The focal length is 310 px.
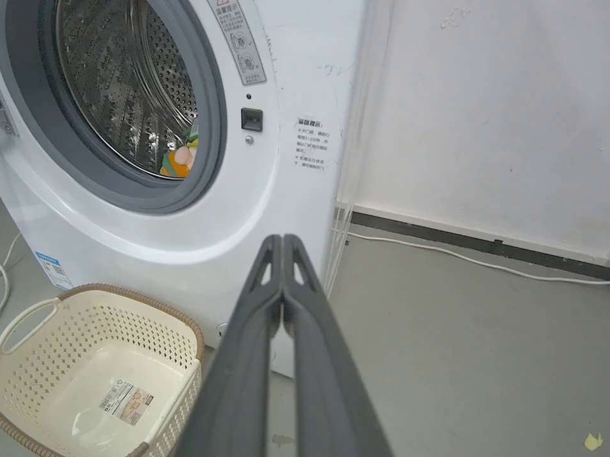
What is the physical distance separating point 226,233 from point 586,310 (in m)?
0.872

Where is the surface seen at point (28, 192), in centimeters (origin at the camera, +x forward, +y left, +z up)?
(47.3, 46.7, 6.1)

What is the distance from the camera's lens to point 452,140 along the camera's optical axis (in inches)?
29.97

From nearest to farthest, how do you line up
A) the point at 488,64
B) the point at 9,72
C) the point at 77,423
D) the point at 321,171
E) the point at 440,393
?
the point at 321,171 < the point at 9,72 < the point at 77,423 < the point at 440,393 < the point at 488,64

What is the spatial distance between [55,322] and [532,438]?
0.848 m

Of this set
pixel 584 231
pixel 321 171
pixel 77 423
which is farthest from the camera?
pixel 584 231

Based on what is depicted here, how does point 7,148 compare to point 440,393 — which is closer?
point 7,148

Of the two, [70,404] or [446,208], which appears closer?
[70,404]

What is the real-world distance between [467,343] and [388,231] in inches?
14.42

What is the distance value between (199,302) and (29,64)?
0.422m

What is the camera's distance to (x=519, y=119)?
699mm

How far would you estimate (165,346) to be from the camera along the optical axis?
55.9cm

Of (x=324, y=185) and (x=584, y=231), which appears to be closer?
(x=324, y=185)

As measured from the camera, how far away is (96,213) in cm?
48.2

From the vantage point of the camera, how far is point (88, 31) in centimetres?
43.8

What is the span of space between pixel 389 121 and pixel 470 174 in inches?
9.39

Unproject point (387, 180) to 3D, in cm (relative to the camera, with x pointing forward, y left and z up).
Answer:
(86.5, -22.1, 13.0)

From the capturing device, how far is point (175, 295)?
0.511 meters

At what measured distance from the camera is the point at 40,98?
0.405 m

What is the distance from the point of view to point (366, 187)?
89.3cm

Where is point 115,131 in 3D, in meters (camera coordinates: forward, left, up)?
(0.524, 0.340, 0.175)

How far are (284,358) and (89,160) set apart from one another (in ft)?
1.487

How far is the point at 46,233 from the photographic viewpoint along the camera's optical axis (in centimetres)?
53.4
